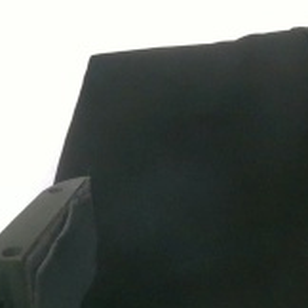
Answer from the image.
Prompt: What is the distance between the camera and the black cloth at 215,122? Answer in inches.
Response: 7.6 inches, roughly.

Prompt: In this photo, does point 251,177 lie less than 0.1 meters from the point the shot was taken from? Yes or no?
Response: no

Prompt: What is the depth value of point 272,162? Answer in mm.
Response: Point 272,162 sits about 185 millimeters away.

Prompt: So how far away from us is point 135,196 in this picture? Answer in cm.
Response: About 16.9 centimeters.

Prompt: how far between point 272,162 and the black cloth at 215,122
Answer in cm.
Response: Close to 3.2 centimeters.

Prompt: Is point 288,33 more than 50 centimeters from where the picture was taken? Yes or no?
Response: no

